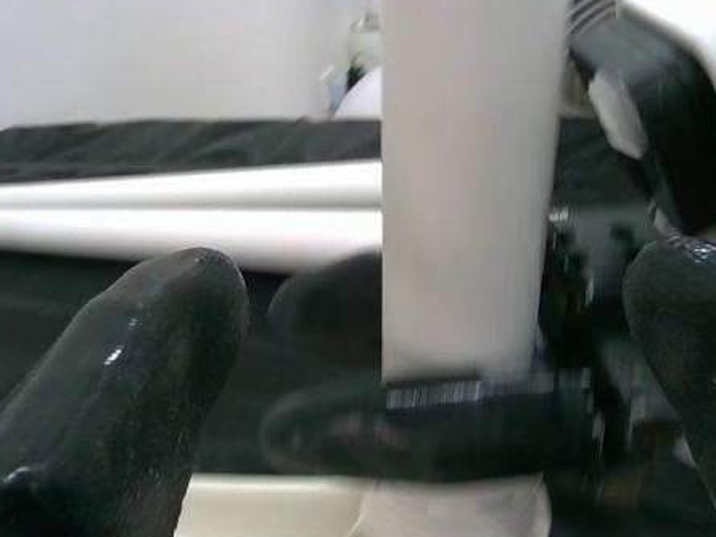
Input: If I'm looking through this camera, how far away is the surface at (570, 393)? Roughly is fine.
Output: 6 inches, roughly.
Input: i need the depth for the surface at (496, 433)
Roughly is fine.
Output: The depth is 5 inches.
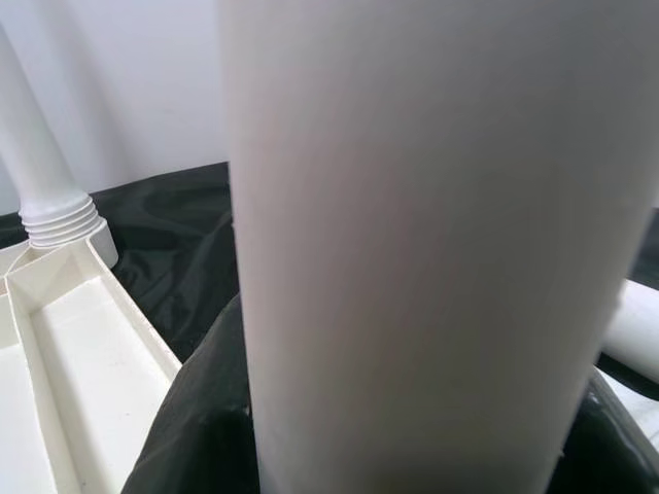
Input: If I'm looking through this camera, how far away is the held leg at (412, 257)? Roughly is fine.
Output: 2 inches, roughly.
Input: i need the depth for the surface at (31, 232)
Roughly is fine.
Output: The depth is 14 inches.
